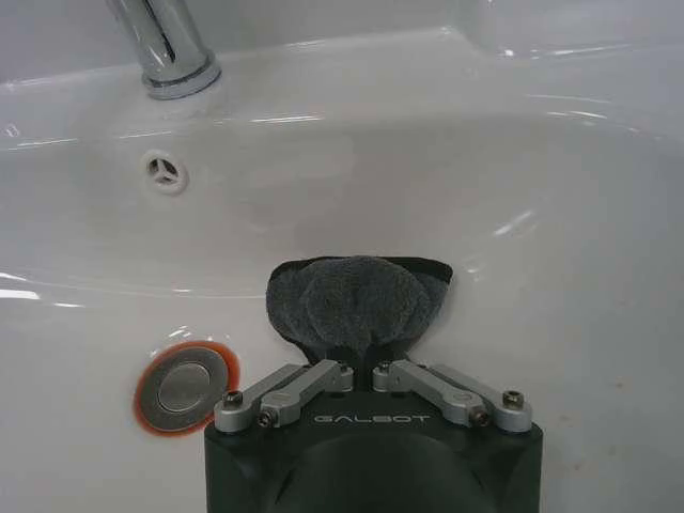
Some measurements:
Q: Is the drain @ (185, 386) nearer than 60 cm to the camera or not?
A: yes
Q: Say the depth of the faucet @ (162, 43). Round it.
A: 24 cm, roughly.
Q: What is the true 3D distance from the point at (154, 406) to the drain @ (185, 386)? Round it.
A: That's roughly 2 cm.
Q: Tell me if the point at (75, 70) is farther away than the point at (149, 419).
A: yes
Q: Guess how far the point at (241, 310) is from the lens. Round it.
A: 28 cm, roughly.
Q: Let me know the depth of the point at (284, 31). Round it.
A: 27 cm.
Q: how far apart the point at (241, 310) and the faucet @ (162, 43)
Round it.
A: I'd say 17 cm.
Q: For this image, determine the depth of the point at (166, 81). Round it.
A: Depth: 25 cm.
